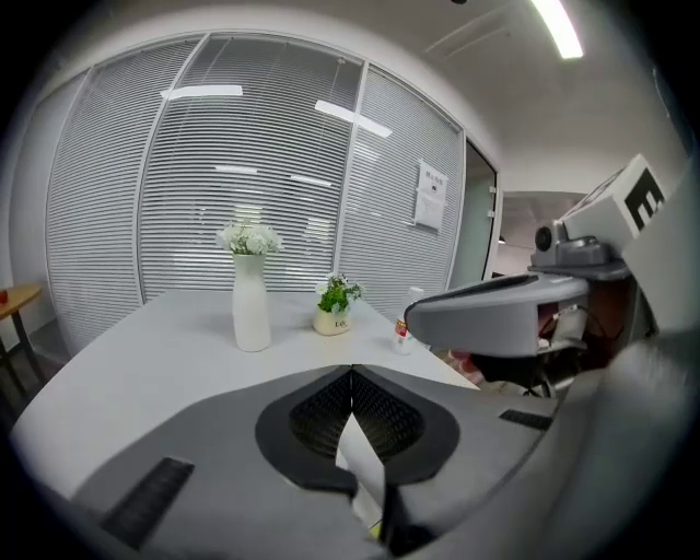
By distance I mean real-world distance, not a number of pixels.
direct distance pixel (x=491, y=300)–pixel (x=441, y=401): 5 cm
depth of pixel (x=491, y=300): 6 cm
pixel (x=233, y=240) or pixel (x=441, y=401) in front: Pixel (x=441, y=401)
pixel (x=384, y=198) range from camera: 98 cm
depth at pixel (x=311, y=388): 7 cm
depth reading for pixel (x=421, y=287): 131 cm
